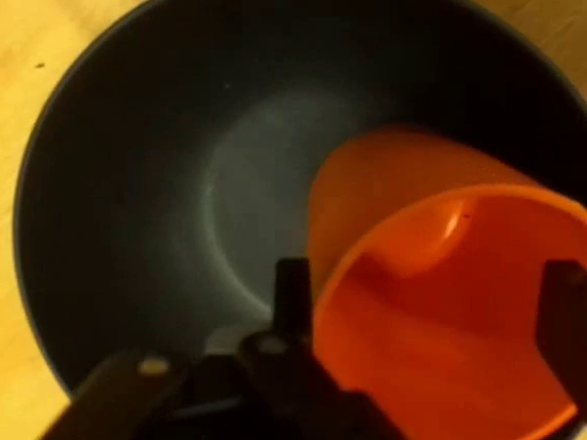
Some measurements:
In the comparison between the spot at [461, 185] and the spot at [297, 250], the closer to the camera is the spot at [461, 185].
Of the spot at [571, 88] and the spot at [33, 430], the more distant from the viewpoint is the spot at [33, 430].
The distance between the camera and the spot at [288, 274] comes out to 15 centimeters.
The direct distance between the spot at [33, 430] and the spot at [430, 35] works out to 24 centimeters.
The camera depth at the spot at [430, 35] is 20 centimeters.
The actual distance between the spot at [571, 88] and the spot at [461, 185] is close to 4 centimeters.
The distance between the lens and the spot at [497, 39] is 17 centimeters.
